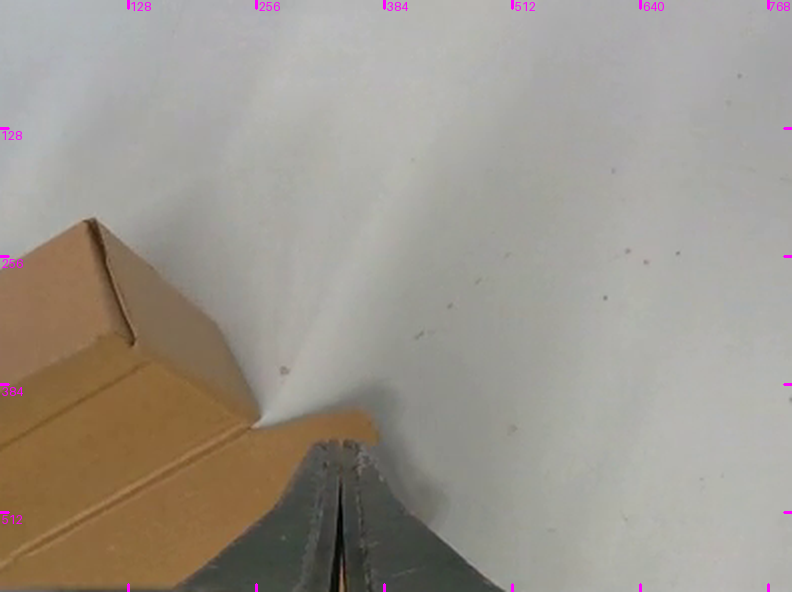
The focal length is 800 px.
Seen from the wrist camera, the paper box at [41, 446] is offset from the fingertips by 127 millimetres left.
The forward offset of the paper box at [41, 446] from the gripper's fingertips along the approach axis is 102 millimetres.
